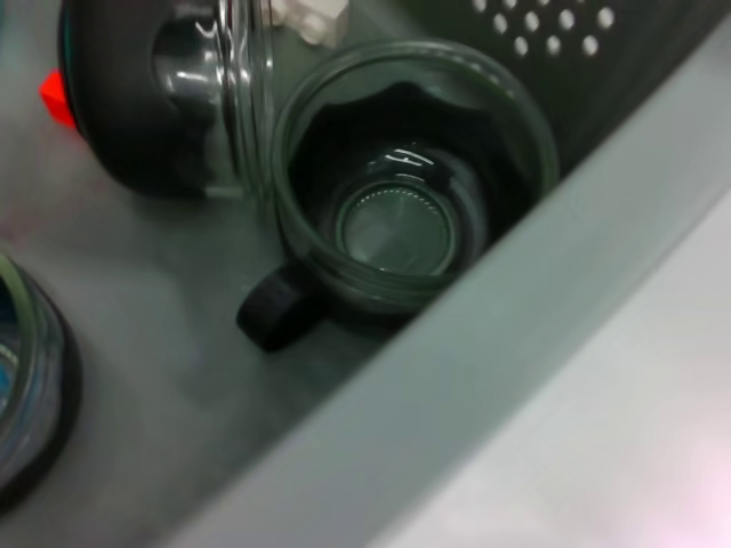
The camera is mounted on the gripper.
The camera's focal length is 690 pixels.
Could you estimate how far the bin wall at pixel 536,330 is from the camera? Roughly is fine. 6 cm
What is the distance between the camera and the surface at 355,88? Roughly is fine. 20 cm
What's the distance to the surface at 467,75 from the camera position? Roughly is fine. 20 cm
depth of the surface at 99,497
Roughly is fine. 19 cm
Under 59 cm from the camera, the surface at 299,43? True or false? true
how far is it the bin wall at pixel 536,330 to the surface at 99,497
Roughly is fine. 17 cm
